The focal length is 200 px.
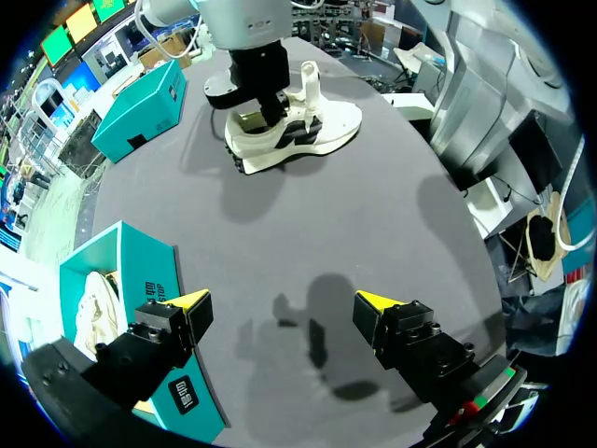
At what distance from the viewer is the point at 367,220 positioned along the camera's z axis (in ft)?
1.061

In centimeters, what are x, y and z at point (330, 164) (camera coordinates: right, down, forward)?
(7.6, -11.5, 37.0)

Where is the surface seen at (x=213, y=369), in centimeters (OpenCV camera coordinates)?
(-13.4, 24.7, 24.8)

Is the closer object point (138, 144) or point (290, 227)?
point (290, 227)

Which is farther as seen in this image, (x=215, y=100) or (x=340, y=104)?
(x=340, y=104)

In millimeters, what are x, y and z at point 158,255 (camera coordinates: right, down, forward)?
(-226, 54, 275)

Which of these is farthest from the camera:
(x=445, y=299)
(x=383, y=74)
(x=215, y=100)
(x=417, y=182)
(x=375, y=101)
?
(x=383, y=74)

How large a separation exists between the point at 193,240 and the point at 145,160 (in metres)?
0.345

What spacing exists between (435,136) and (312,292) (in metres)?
0.768

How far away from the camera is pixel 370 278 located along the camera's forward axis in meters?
0.288

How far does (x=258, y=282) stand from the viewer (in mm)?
301

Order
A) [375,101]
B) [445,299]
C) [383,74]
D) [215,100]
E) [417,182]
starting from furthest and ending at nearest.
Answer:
[383,74] > [375,101] > [417,182] > [445,299] > [215,100]

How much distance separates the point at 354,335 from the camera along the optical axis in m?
0.258

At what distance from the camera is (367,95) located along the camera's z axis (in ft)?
1.497

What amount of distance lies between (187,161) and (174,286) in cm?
28.8

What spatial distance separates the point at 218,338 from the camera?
0.269m

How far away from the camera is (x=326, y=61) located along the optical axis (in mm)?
562

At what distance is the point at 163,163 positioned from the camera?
0.420 metres

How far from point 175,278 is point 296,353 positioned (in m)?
0.243

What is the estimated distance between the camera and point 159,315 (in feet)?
0.190

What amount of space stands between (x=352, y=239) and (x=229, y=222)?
0.214 meters

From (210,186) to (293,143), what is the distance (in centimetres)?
18.7

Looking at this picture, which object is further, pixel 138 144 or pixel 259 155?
pixel 138 144
